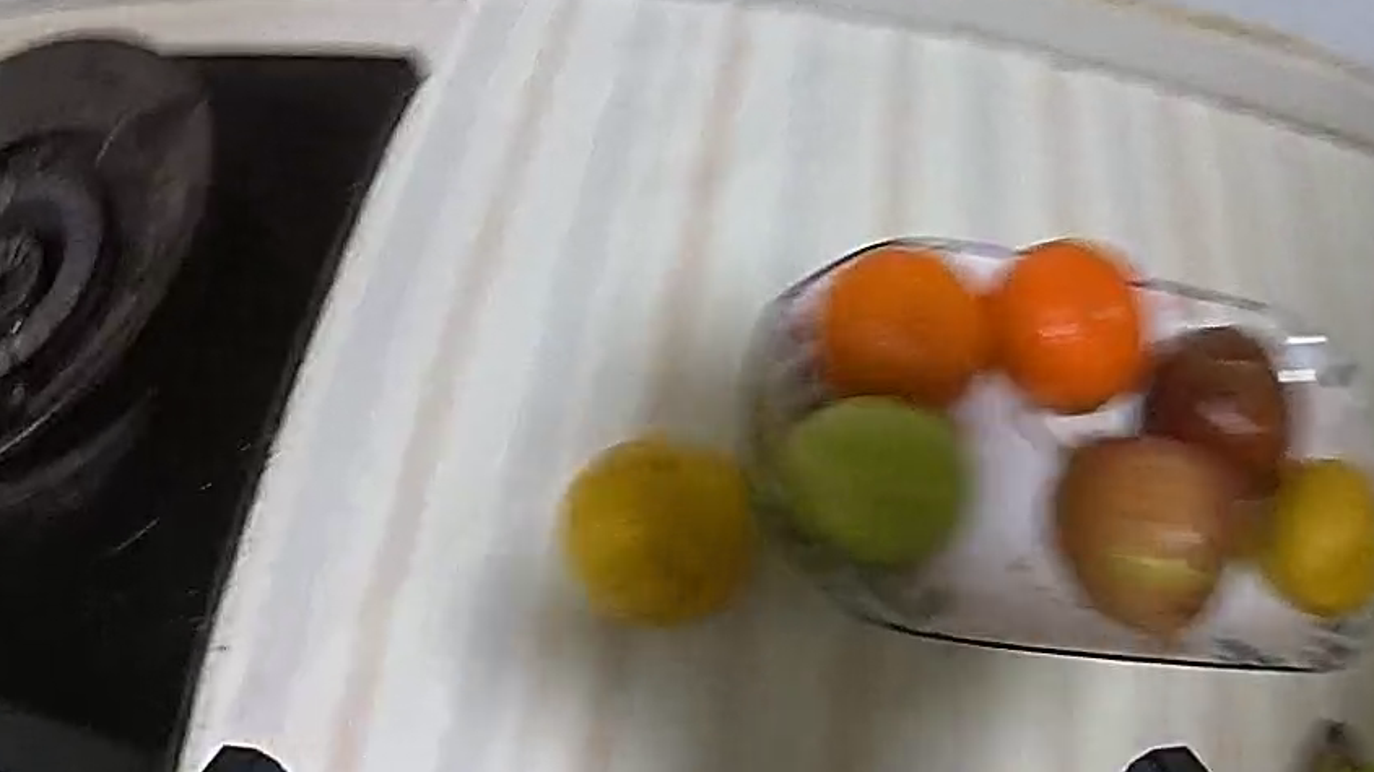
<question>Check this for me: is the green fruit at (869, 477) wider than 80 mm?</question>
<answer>no</answer>
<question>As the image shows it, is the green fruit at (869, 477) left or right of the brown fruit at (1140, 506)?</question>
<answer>left</answer>
